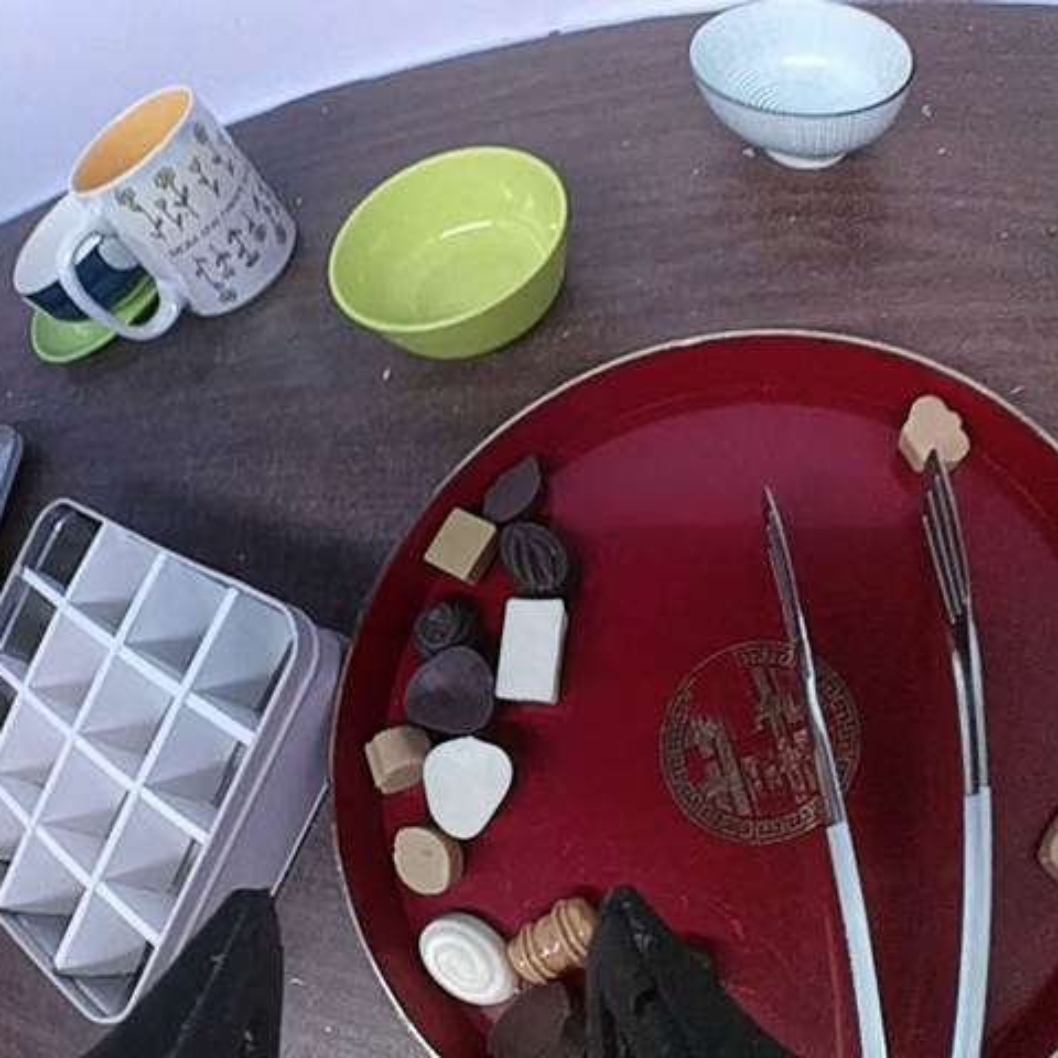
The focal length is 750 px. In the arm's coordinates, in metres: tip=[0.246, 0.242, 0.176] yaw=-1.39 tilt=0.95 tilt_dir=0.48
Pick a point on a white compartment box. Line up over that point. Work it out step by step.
White compartment box: at (131, 754)
Where the gripper would land: (623, 887)
Offset right in the picture: about -0.186 m
Offset up in the picture: about 0.053 m
Picture right, in the arm's axes = (cos(yaw), sin(yaw)) = (cos(-1.39), sin(-1.39)) = (0.180, -0.984)
Picture up, in the arm's axes = (-sin(yaw), cos(yaw)) = (0.984, 0.180)
Move = offset right * picture right + offset up * picture up = -0.186 * (0.180, -0.984) + 0.053 * (0.984, 0.180) = (0.019, 0.193) m
Target = tip + move = (0.246, 0.242) + (0.019, 0.193) = (0.265, 0.435) m
Length of the move = sqrt(0.019^2 + 0.193^2) = 0.194 m
Lined up before the move (within 0.02 m)? 0.194 >= 0.02, so no
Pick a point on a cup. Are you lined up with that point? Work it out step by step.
Cup: at (166, 186)
Where the gripper would land: (623, 887)
Offset right in the picture: about -0.165 m
Offset up in the picture: about 0.321 m
Picture right, in the arm's axes = (cos(yaw), sin(yaw)) = (cos(-1.39), sin(-1.39)) = (0.180, -0.984)
Picture up, in the arm's axes = (-sin(yaw), cos(yaw)) = (0.984, 0.180)
Move = offset right * picture right + offset up * picture up = -0.165 * (0.180, -0.984) + 0.321 * (0.984, 0.180) = (0.286, 0.220) m
Target = tip + move = (0.246, 0.242) + (0.286, 0.220) = (0.532, 0.462) m
Length of the move = sqrt(0.286^2 + 0.220^2) = 0.361 m
Lined up (within 0.02 m)? 0.361 >= 0.02, so no
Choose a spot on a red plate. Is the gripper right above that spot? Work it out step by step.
Red plate: at (664, 781)
Where the gripper would land: (623, 887)
Offset right in the picture: about 0.017 m
Offset up in the picture: about 0.036 m
Picture right, in the arm's axes = (cos(yaw), sin(yaw)) = (cos(-1.39), sin(-1.39)) = (0.180, -0.984)
Picture up, in the arm's axes = (-sin(yaw), cos(yaw)) = (0.984, 0.180)
Move = offset right * picture right + offset up * picture up = 0.017 * (0.180, -0.984) + 0.036 * (0.984, 0.180) = (0.038, -0.010) m
Target = tip + move = (0.246, 0.242) + (0.038, -0.010) = (0.284, 0.232) m
Length of the move = sqrt(0.038^2 + (-0.010)^2) = 0.039 m
Lined up (within 0.02 m)? 0.039 >= 0.02, so no
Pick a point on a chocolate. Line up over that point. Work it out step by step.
Chocolate: at (448, 699)
Where the gripper would land: (623, 887)
Offset right in the picture: about -0.054 m
Offset up in the picture: about 0.071 m
Picture right, in the arm's axes = (cos(yaw), sin(yaw)) = (cos(-1.39), sin(-1.39)) = (0.180, -0.984)
Picture up, in the arm's axes = (-sin(yaw), cos(yaw)) = (0.984, 0.180)
Move = offset right * picture right + offset up * picture up = -0.054 * (0.180, -0.984) + 0.071 * (0.984, 0.180) = (0.060, 0.066) m
Target = tip + move = (0.246, 0.242) + (0.060, 0.066) = (0.306, 0.308) m
Length of the move = sqrt(0.060^2 + 0.066^2) = 0.089 m
Lined up before the move (within 0.02 m)? 0.089 >= 0.02, so no
